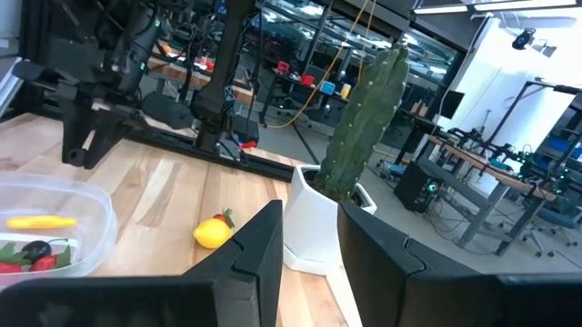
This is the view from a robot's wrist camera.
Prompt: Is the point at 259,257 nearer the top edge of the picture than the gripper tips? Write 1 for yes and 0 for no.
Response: 0

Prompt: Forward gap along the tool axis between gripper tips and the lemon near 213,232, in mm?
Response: 272

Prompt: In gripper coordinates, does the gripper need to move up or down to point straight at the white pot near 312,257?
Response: down

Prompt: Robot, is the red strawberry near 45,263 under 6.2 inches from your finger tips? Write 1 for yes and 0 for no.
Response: 0

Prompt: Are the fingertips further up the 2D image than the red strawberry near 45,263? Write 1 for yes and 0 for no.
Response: 1

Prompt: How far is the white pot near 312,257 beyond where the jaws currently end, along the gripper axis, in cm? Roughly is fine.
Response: 29

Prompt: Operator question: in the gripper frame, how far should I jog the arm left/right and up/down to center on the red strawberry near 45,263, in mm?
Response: 254 to the left and 142 down

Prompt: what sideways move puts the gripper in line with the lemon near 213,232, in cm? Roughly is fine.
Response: 12 to the left

